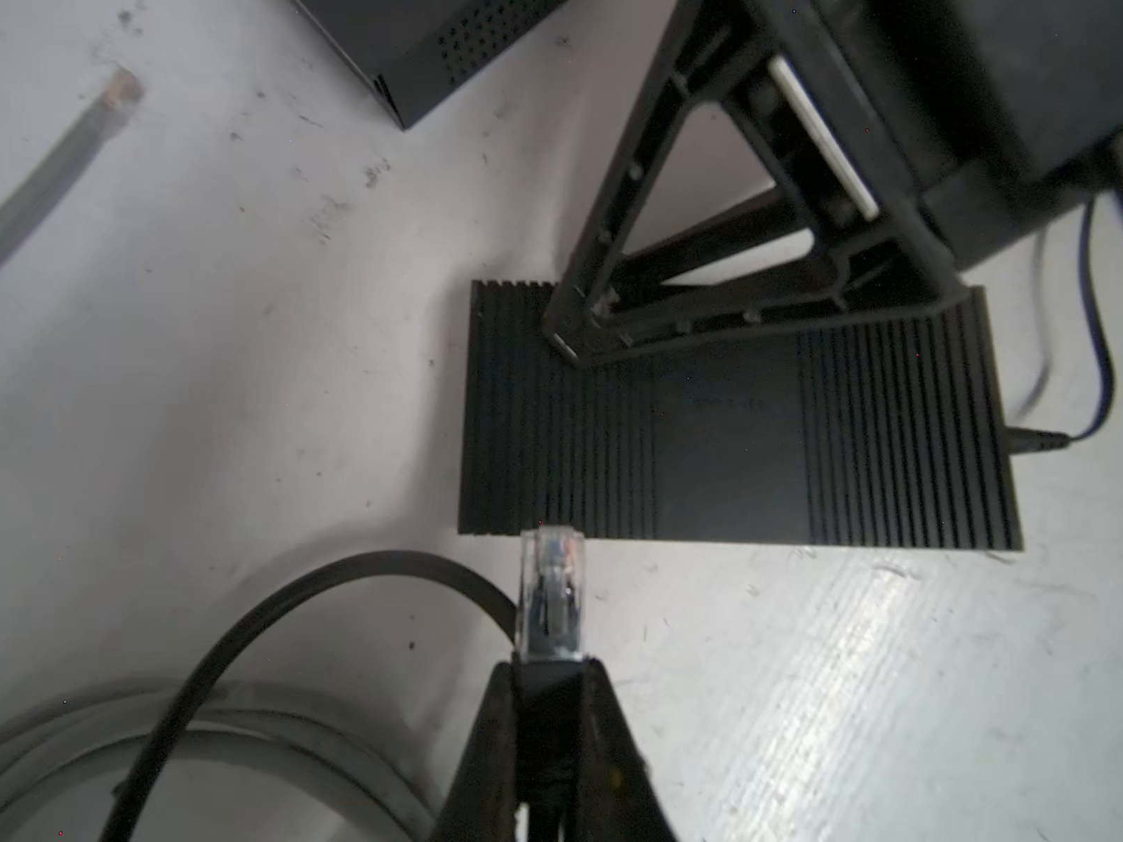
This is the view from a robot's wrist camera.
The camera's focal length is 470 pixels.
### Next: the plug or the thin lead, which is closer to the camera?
The plug

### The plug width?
0.012 m

